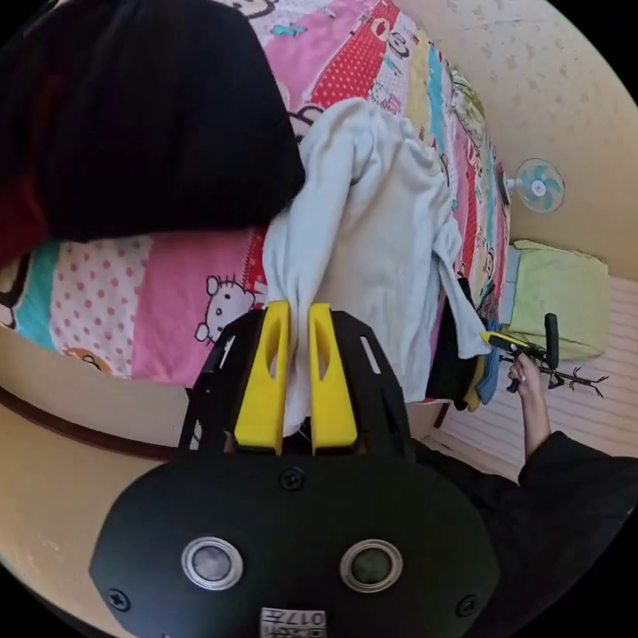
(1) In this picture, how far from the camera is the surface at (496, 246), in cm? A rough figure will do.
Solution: 102 cm
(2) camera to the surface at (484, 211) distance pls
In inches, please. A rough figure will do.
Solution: 33 in
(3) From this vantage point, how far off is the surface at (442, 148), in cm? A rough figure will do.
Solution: 55 cm
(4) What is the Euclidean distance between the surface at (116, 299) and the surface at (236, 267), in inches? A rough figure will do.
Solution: 6 in
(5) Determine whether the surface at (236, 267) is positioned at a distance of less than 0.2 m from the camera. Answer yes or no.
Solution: no
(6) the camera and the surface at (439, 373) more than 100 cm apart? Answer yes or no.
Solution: no
